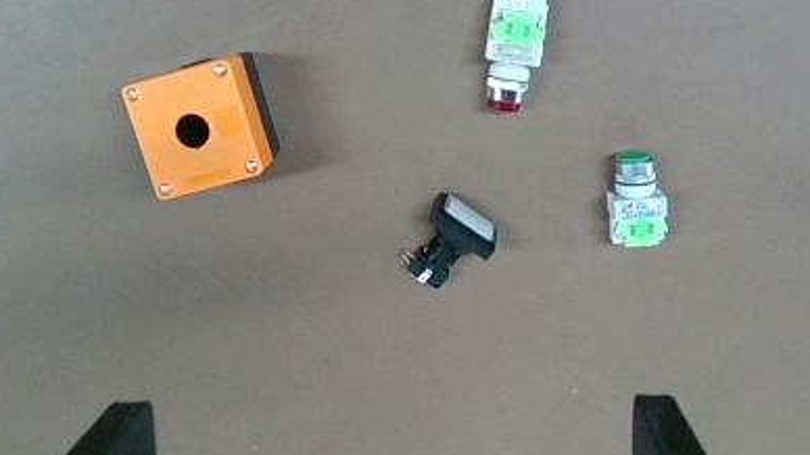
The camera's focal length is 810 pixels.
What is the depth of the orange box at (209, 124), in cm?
50.8
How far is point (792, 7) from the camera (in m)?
0.567
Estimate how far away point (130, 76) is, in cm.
56.7
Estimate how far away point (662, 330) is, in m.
0.607
